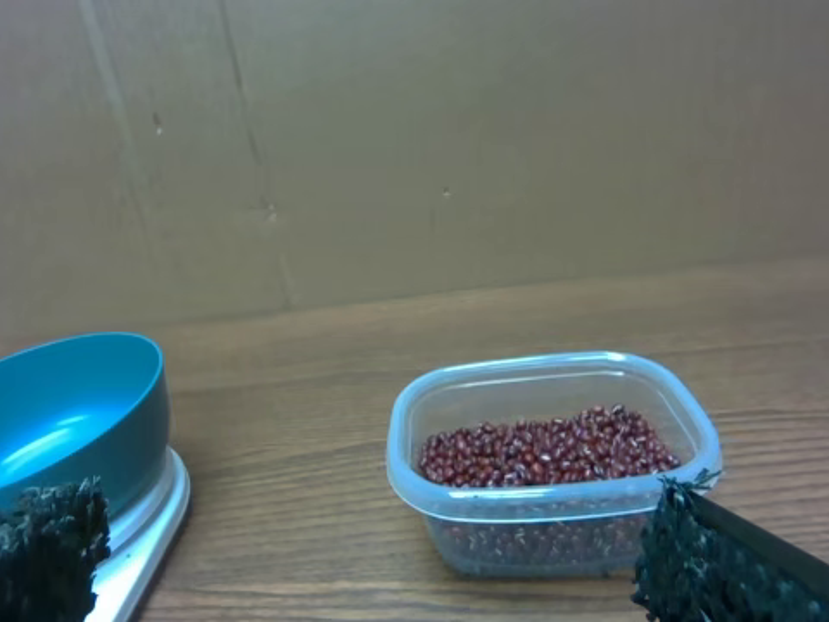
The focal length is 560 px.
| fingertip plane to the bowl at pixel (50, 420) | 10.1 inches |
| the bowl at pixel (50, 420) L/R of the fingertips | Left |
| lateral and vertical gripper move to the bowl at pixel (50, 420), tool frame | Left: 9.5 inches, down: 6.6 inches |
